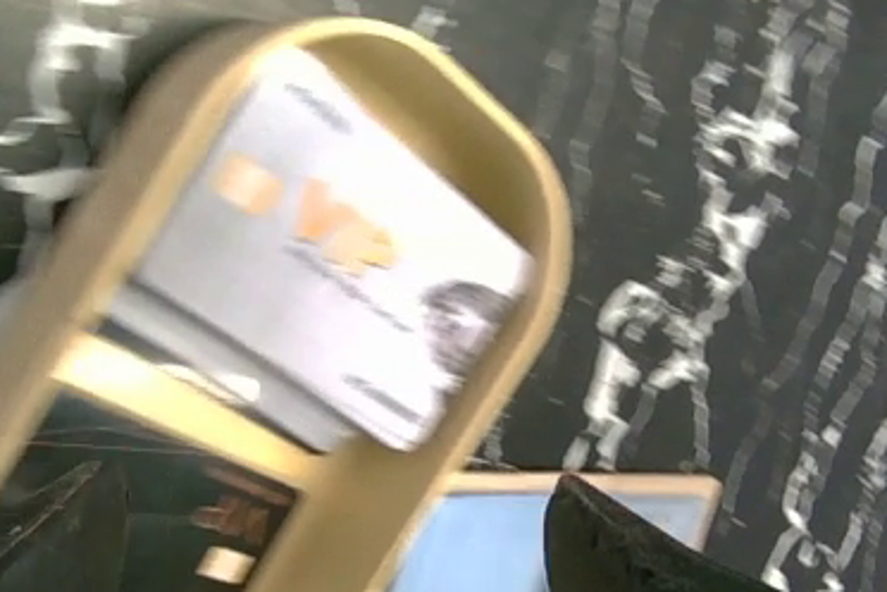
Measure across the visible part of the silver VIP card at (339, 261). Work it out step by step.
Physical span ≈ 5.8 cm
Endpoints: (264, 379), (411, 150)
Apparent span = √((411 - 264)² + (379 - 150)²) = 272 px
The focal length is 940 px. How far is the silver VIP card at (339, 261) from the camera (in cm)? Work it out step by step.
Distance = focal length · physical span / apparent span = 940 · 5.8 / 272 = 20.0 cm
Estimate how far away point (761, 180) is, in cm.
31.4
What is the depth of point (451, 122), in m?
0.20
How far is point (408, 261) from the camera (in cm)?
21.0
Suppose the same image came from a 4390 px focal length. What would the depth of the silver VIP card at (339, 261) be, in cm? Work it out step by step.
Distance = focal length · physical span / apparent span = 4390 · 5.8 / 272 = 93.6 cm
